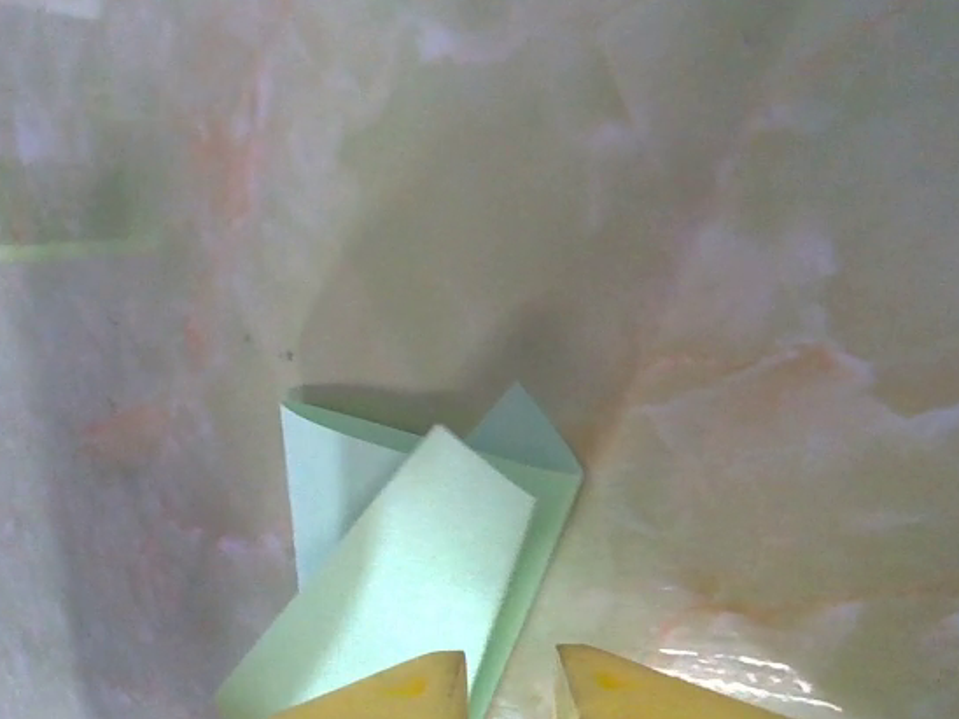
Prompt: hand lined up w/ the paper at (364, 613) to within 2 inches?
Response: yes

